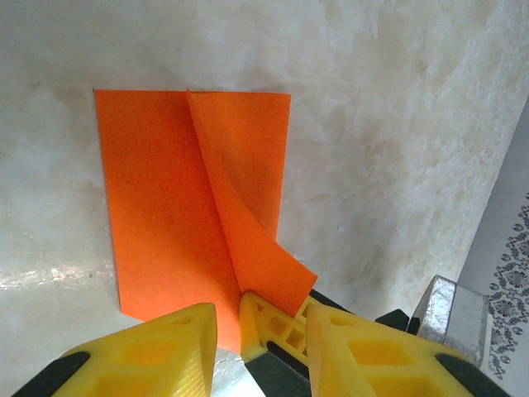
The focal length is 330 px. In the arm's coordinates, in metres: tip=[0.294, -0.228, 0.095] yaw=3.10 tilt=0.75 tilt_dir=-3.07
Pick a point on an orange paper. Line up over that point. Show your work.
Orange paper: pixel (193, 160)
Where the gripper would land: (142, 227)
Error right in the image ≈ 0.029 m
Error up in the image ≈ 0.027 m
Image right, in the arm's axes = (cos(yaw), sin(yaw)) = (cos(3.10), sin(3.10)) = (-0.999, 0.042)
Image up, in the arm's axes = (-sin(yaw), cos(yaw)) = (-0.042, -0.999)
Move = error right * image right + error up * image up = 0.029 * (-0.999, 0.042) + 0.027 * (-0.042, -0.999) = (-0.030, -0.026) m
New position = tip + move = (0.294, -0.228) + (-0.030, -0.026) = (0.264, -0.254) m
Length of the move = sqrt((-0.030)^2 + (-0.026)^2) = 0.040 m
Lined up before moving (within 0.02 m)? 0.040 >= 0.02, so no
